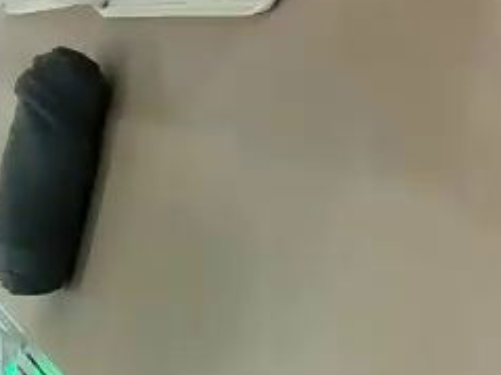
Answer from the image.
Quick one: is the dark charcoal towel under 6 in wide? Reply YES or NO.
YES.
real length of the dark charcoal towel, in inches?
8.3 in.
